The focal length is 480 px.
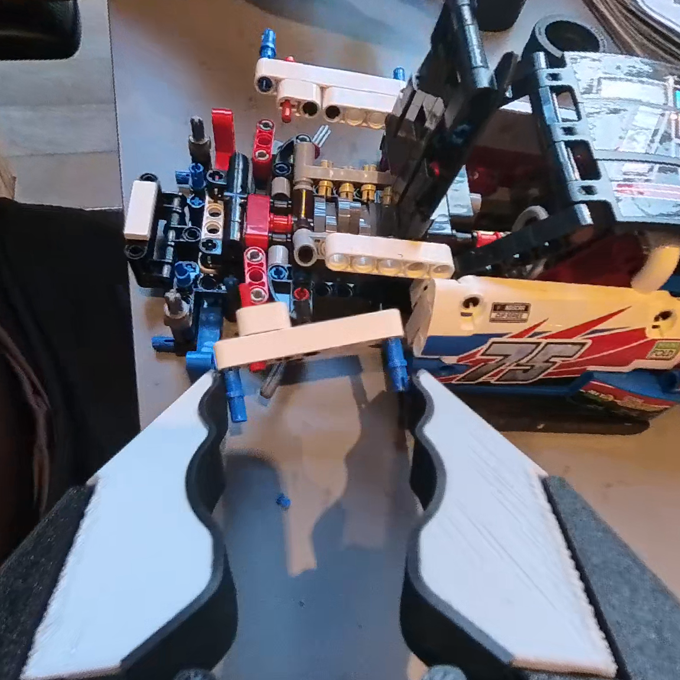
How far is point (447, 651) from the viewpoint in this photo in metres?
0.063

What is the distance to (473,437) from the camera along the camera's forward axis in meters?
0.104

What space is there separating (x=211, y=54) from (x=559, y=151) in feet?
0.626

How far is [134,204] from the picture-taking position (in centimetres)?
17.5

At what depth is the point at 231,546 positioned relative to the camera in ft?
0.470

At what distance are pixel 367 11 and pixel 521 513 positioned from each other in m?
0.306

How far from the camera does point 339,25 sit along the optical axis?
0.965ft

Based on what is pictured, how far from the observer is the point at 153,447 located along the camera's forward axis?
0.319 feet

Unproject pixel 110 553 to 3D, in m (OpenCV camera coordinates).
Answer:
(-0.037, 0.035, 0.070)

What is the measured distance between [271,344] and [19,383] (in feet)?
0.574

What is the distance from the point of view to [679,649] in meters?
0.059

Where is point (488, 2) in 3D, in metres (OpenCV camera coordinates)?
(0.079, -0.176, 0.299)

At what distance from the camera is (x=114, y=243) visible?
329mm

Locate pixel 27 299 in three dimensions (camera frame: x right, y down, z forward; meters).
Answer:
(-0.189, -0.021, 0.288)

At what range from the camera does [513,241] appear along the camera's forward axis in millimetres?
146

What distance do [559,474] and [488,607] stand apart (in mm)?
126
